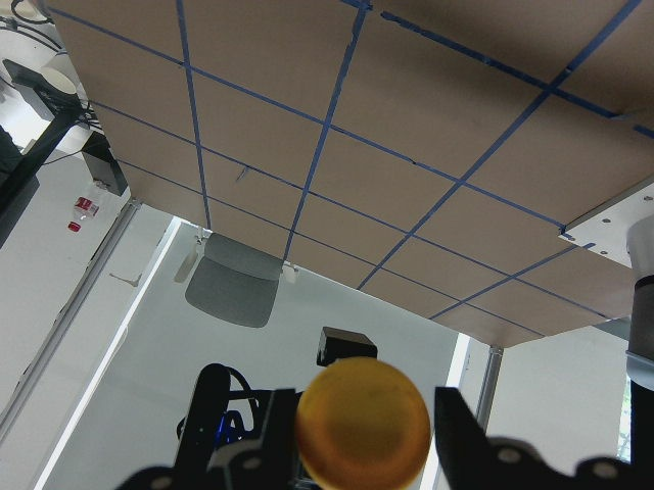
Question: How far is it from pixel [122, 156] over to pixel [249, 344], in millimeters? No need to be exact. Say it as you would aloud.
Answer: one thousand four hundred twenty-five millimetres

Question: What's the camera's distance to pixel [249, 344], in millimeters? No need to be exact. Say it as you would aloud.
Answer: two thousand three hundred eighty-nine millimetres

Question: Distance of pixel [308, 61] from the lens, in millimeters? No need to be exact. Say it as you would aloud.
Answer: six hundred sixty millimetres

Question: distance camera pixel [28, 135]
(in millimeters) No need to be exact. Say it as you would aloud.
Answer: one thousand three hundred forty-two millimetres

